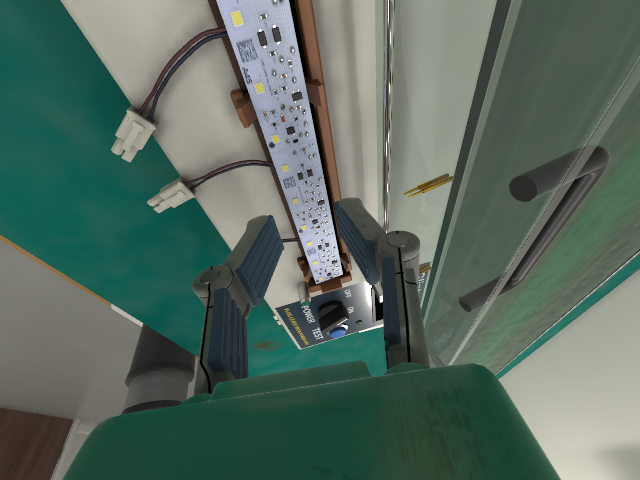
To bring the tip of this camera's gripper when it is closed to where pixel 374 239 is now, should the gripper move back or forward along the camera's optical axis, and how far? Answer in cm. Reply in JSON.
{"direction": "back", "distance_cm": 3.2}

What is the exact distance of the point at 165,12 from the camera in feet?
0.306

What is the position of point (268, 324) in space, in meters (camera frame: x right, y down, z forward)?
(-0.078, 0.128, 0.378)

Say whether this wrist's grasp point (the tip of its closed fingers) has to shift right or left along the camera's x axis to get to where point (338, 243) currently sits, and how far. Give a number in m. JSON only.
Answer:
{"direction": "right", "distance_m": 0.021}

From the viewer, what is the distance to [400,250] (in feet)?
0.282

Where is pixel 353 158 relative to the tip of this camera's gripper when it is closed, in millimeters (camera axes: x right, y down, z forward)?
(27, -48, 26)

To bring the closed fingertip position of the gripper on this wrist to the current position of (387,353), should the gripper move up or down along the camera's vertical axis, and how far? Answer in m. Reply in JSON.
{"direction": "down", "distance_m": 0.034}

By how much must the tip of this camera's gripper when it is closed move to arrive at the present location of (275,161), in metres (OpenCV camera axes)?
(-0.017, -0.039, 0.004)

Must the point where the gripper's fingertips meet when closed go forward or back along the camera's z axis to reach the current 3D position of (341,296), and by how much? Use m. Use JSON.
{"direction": "forward", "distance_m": 0.136}

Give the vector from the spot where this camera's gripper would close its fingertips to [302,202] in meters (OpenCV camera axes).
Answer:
(-0.005, -0.021, 0.026)

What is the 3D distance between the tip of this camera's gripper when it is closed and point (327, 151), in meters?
0.049

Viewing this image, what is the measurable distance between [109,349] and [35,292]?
2.146ft

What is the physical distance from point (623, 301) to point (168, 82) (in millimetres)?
1027

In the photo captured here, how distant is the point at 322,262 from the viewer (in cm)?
19.8

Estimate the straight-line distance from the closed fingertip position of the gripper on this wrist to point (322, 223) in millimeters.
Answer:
43

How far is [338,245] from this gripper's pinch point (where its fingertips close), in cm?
8.2

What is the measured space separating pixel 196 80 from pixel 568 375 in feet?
4.314

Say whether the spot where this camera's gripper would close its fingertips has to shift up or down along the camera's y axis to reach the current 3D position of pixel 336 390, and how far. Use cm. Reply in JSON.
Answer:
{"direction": "down", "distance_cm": 2.7}

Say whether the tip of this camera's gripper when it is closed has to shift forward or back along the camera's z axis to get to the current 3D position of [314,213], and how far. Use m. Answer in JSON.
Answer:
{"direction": "forward", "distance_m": 0.035}

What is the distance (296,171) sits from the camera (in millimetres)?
138
